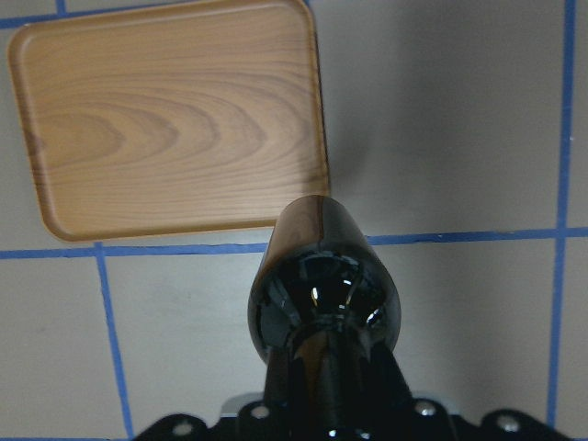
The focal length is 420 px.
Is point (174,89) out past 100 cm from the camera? no
